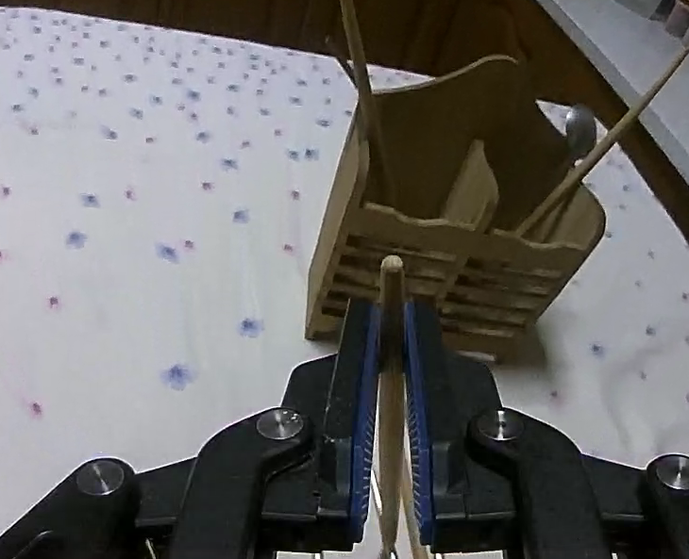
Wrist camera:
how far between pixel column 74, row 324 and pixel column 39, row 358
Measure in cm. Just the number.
3.2
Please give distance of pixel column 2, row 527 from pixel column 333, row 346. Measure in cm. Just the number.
22.9
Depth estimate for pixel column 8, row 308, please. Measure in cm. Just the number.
31.1
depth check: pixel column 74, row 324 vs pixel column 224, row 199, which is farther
pixel column 224, row 199
